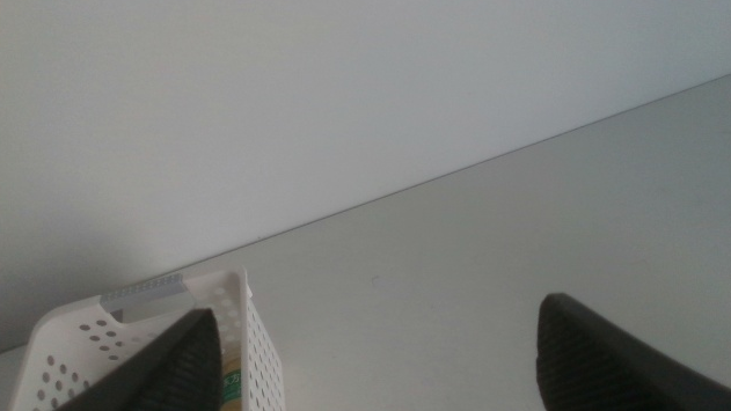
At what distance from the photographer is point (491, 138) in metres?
0.642

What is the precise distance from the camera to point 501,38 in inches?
21.60

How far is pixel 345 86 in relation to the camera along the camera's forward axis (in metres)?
0.541

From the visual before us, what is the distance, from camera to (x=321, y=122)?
56.2cm

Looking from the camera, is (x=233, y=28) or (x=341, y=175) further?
(x=341, y=175)

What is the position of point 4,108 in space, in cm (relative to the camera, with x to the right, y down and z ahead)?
(-31.4, -8.5, 46.1)

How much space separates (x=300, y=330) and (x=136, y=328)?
0.165 meters

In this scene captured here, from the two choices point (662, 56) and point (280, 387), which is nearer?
point (280, 387)

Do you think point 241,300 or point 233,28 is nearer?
point 241,300

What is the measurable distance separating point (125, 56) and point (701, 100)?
26.24 inches

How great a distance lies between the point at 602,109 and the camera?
25.97 inches

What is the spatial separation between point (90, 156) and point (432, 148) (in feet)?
1.199

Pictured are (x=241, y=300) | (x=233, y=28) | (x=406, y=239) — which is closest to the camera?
(x=241, y=300)

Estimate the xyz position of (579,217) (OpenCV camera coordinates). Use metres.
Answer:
(0.238, 0.013, 0.581)

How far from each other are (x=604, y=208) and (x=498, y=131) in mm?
150

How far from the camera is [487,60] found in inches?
22.10

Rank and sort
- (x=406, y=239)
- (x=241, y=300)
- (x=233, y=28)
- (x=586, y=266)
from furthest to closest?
(x=406, y=239)
(x=586, y=266)
(x=233, y=28)
(x=241, y=300)

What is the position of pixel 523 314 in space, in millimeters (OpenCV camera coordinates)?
(155, 107, 514)

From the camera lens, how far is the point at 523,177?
64.2 cm

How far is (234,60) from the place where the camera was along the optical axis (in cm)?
49.2

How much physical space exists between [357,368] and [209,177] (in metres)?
0.258

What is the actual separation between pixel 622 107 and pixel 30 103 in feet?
2.149

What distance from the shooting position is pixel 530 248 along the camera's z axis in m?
0.566
